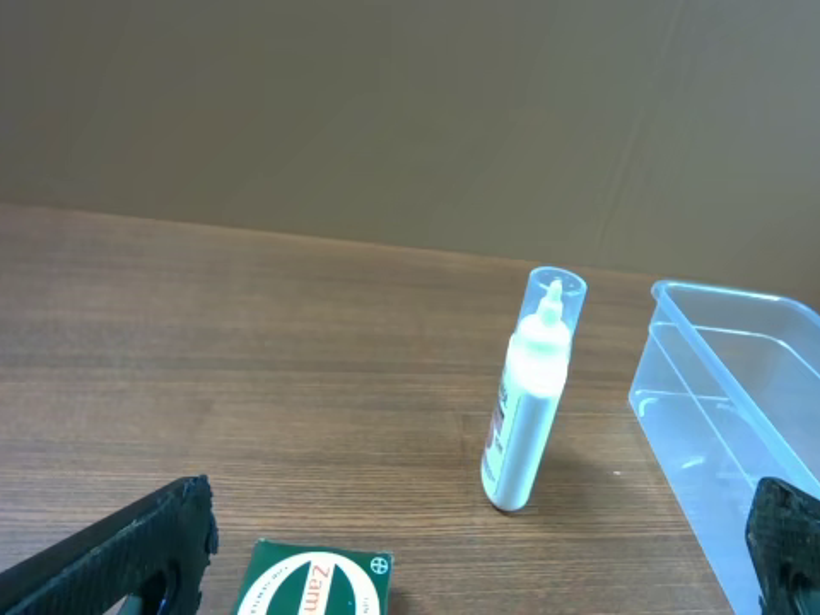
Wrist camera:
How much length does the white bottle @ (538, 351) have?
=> 139 mm.
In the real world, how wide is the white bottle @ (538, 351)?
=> 30 mm.
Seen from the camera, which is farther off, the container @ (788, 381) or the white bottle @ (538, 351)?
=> The container.
